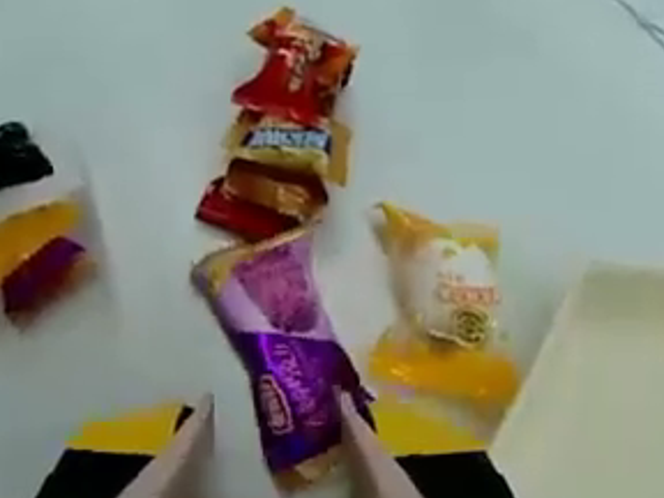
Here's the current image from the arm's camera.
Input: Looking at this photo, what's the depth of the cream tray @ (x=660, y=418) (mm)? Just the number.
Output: 161
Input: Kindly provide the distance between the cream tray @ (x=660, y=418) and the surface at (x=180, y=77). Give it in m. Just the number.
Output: 0.264
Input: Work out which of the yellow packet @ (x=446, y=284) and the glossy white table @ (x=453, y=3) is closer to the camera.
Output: yellow packet
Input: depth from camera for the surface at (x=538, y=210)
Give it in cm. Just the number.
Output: 20.1
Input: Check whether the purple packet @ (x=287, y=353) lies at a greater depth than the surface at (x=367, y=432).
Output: Yes.
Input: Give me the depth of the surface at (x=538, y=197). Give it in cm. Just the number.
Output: 20.4
